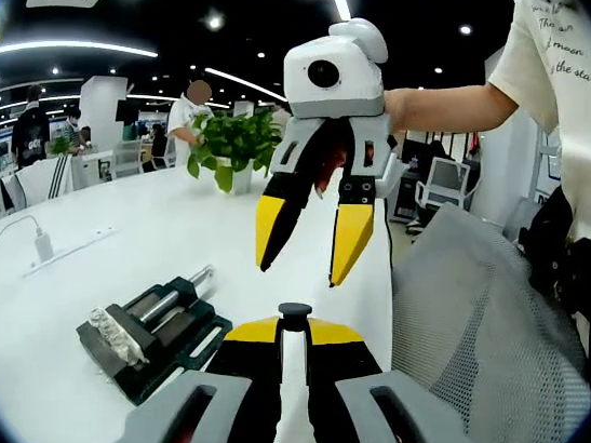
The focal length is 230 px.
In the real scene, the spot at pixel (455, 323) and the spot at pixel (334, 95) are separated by 261 mm, point to point.
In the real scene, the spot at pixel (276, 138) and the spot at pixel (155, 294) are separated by 641 mm, point to point.
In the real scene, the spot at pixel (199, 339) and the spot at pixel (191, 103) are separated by 1711 mm, point to point.
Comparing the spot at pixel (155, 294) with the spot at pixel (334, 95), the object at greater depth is the spot at pixel (155, 294).
